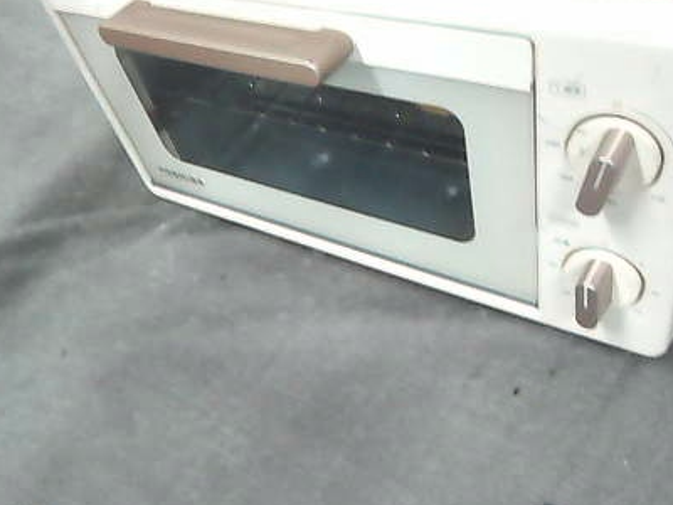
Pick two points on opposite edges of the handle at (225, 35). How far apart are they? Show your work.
Actual span ≈ 2.4 cm
Edges: (221, 67), (228, 19)
Span in the image = sqrt((228 - 221)^2 + (67 - 19)^2) = 49 px
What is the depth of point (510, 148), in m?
0.325
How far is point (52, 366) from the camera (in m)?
0.523
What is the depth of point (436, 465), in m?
0.407
